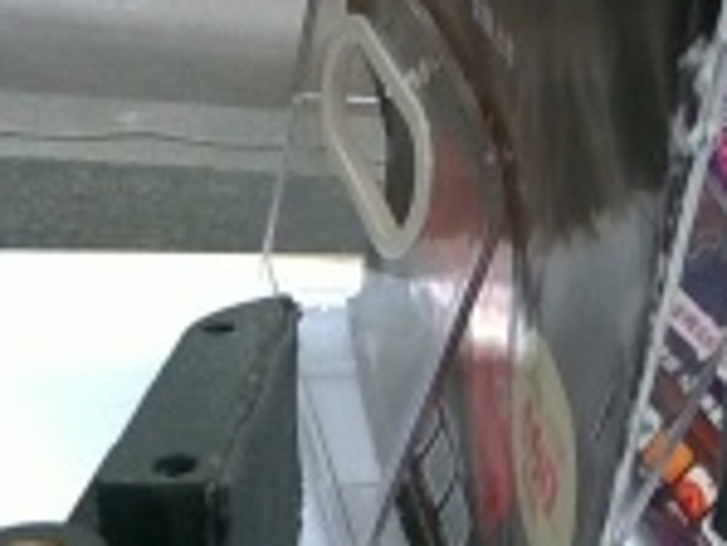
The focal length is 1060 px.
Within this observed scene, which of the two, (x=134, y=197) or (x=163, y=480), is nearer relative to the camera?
(x=163, y=480)

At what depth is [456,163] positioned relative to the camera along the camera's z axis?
0.791ft

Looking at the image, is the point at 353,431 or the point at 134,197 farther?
the point at 134,197

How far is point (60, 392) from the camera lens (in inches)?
13.66

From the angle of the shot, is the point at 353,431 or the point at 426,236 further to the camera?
the point at 353,431

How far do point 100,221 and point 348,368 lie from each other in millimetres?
1218

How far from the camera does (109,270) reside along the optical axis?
0.398m

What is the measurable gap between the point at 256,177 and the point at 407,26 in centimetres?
146.6

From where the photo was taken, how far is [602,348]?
0.163 metres

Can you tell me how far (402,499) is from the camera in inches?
12.92

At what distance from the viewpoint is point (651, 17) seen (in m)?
0.132

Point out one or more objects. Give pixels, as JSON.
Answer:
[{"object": "clear plastic bookend", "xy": [373, 182]}]

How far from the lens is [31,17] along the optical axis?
1971mm

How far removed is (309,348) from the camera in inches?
14.93

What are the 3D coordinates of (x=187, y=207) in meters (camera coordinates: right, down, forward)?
(-0.260, -0.098, 1.612)

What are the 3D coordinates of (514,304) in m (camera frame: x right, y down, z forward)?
(0.031, 0.007, 0.213)

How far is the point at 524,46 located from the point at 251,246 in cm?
139.0

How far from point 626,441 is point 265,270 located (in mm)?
269
